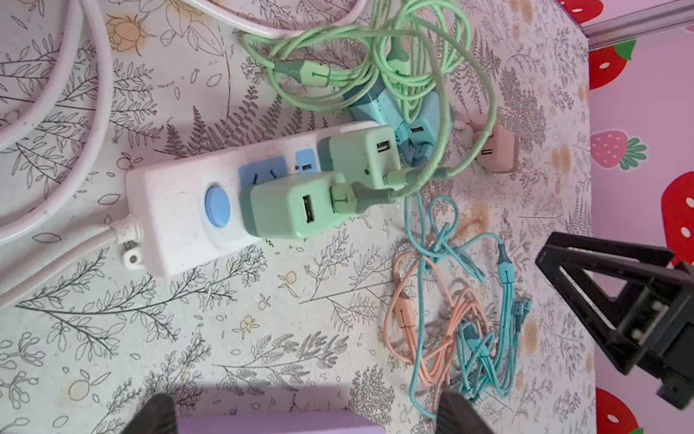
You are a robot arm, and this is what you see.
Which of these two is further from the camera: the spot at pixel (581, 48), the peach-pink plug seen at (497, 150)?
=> The spot at pixel (581, 48)
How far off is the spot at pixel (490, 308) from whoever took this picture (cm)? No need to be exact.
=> 48 cm
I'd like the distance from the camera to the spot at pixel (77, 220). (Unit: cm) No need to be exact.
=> 19 cm
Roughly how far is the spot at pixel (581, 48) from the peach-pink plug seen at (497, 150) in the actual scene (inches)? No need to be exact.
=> 16 in
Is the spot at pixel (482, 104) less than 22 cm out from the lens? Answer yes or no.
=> No
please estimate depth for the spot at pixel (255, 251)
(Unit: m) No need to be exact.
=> 0.27 m
